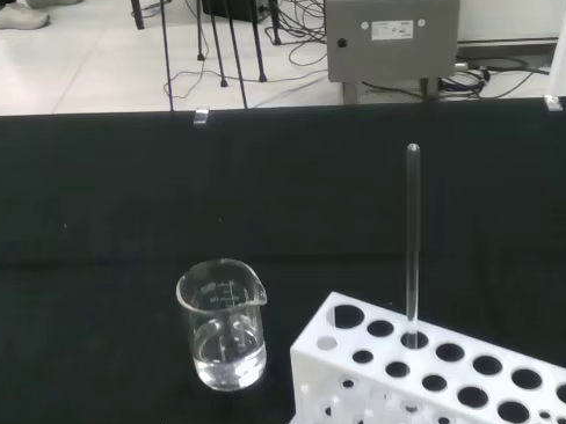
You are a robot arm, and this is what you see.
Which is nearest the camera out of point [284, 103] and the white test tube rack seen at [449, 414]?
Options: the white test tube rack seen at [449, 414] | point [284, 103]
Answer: the white test tube rack seen at [449, 414]
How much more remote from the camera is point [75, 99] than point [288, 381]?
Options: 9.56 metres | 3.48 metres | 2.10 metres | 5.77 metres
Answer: 2.10 metres
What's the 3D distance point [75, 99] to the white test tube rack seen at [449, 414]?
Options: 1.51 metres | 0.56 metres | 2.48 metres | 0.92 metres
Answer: 2.48 metres
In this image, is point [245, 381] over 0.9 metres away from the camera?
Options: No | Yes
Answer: No
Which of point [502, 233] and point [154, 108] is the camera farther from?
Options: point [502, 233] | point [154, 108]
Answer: point [154, 108]
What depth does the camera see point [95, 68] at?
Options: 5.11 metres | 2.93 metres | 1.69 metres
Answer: 2.93 metres
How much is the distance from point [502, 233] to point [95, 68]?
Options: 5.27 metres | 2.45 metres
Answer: 2.45 metres
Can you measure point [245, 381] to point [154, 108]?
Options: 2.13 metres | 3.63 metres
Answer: 2.13 metres
